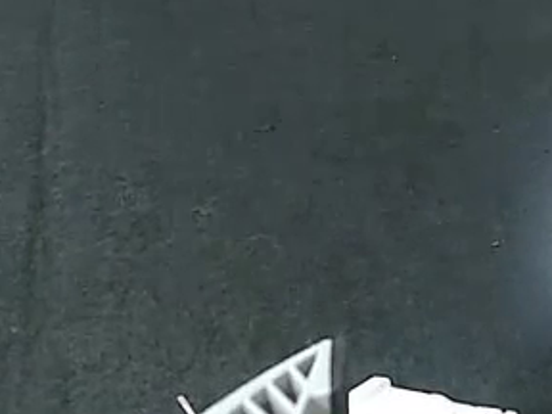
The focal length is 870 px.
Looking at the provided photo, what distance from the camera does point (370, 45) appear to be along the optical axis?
32.1 cm

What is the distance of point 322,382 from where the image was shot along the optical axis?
0.370 feet

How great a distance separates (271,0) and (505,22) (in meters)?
0.09

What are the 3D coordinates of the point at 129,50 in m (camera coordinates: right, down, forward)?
(-0.057, -0.061, 0.351)

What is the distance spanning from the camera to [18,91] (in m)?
0.35

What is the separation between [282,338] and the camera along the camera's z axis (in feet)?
0.82

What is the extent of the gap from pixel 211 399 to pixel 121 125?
0.397ft

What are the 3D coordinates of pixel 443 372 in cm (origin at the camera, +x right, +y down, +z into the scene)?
(4.5, 4.5, 23.2)

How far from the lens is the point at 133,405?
0.820 feet

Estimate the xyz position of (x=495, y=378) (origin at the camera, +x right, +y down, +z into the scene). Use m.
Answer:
(0.058, 0.046, 0.226)

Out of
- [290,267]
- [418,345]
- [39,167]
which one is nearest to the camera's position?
[418,345]

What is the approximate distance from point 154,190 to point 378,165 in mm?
76

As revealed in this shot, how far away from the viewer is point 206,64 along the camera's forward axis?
1.099 feet

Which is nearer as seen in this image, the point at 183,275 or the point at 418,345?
the point at 418,345

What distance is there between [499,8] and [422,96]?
5.1cm

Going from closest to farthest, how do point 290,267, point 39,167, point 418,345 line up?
point 418,345, point 290,267, point 39,167

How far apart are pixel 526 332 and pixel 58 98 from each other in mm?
200

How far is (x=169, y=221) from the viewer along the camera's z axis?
0.29 m

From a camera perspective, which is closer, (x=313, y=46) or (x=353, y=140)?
(x=353, y=140)

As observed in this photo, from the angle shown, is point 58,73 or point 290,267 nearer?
point 290,267

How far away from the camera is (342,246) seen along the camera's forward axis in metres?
0.27

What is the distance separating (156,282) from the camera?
27.6cm

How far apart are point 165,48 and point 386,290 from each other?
0.15 metres
